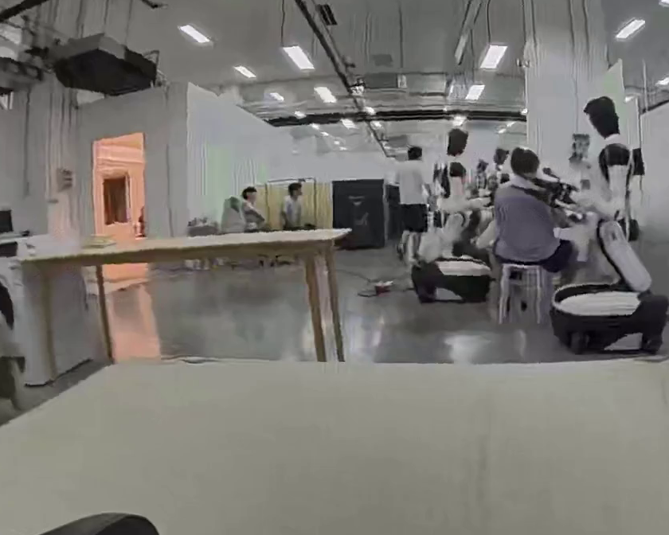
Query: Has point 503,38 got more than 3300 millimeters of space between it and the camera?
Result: yes
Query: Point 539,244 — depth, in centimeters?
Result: approx. 285.8 centimeters
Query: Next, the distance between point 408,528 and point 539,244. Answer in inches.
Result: approx. 107.8 inches
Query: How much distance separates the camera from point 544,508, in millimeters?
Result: approx. 493 millimeters
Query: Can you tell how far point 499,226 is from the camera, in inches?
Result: approx. 119.4 inches
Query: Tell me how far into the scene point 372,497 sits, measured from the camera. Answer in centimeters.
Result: approx. 57.7 centimeters
